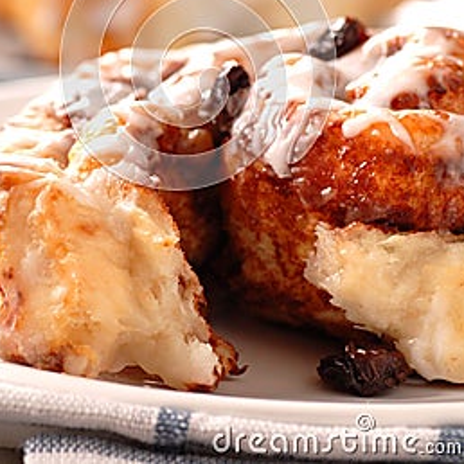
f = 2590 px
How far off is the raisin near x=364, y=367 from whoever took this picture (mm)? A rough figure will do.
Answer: approx. 400 mm
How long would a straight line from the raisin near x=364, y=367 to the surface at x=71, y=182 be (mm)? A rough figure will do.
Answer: approx. 55 mm
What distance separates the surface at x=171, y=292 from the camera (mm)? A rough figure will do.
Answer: approx. 409 mm
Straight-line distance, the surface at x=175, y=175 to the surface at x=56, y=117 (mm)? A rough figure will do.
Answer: approx. 27 mm
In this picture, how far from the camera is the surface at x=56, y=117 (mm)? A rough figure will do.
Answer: approx. 442 mm
